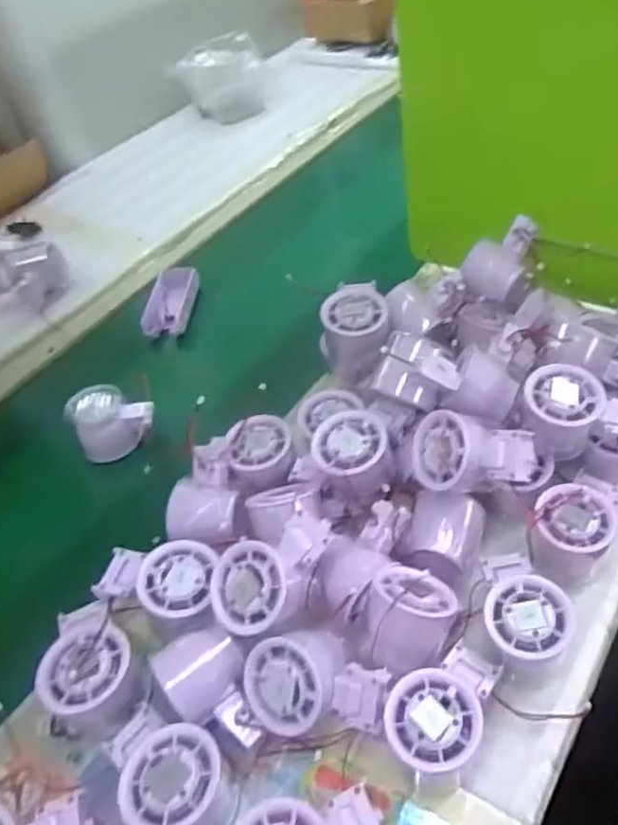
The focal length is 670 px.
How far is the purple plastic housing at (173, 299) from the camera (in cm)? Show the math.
Edges: (181, 267), (156, 339)
Physical span ≈ 9.4 cm
Span in the image = √((181 - 156)² + (339 - 267)²) = 76 px
Depth = focal length × physical span / span in the image = 670 × 9.4 / 76 = 82.9 cm
